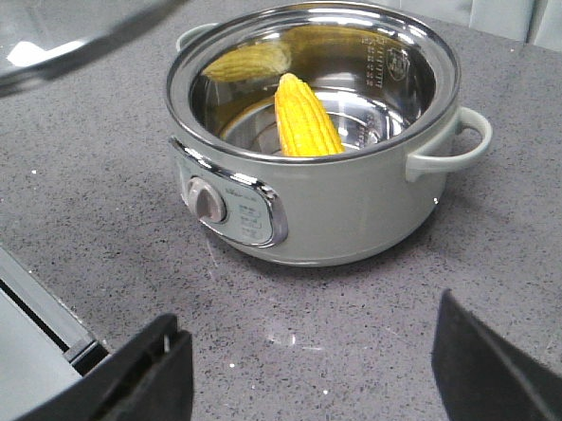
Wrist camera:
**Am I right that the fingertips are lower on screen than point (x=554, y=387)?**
No.

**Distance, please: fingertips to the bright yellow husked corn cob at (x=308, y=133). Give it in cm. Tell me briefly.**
About 29.9 cm straight-line.

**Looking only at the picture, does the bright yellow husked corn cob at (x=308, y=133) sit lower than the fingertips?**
No.

